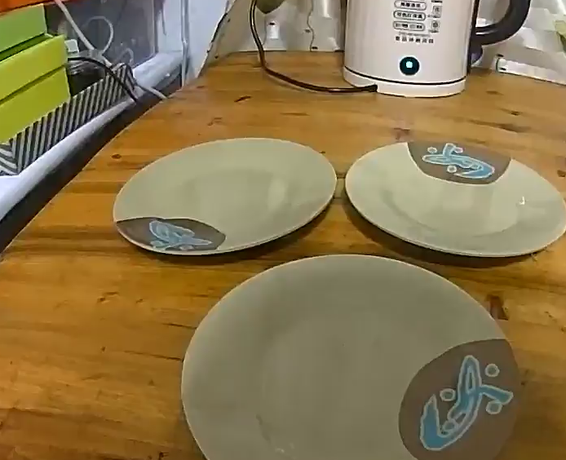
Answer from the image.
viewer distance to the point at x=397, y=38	50.0 cm.
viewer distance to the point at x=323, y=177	34.1 cm.
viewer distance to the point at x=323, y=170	34.7 cm.
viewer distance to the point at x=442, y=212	31.9 cm.
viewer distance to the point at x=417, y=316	24.1 cm.
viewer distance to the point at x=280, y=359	22.7 cm.
